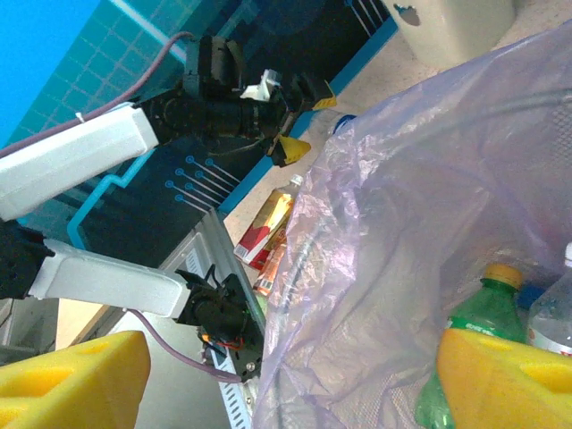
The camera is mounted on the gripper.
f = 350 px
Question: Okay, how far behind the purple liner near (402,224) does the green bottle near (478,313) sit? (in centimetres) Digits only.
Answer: 6.6

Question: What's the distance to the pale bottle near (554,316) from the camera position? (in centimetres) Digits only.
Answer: 27.1

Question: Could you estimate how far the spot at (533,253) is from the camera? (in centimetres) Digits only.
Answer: 29.6

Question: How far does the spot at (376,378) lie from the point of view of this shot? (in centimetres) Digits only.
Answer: 27.4

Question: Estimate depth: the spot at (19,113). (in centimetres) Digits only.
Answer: 57.3

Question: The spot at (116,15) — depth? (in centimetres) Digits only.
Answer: 54.4

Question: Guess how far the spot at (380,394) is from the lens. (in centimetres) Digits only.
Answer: 27.6

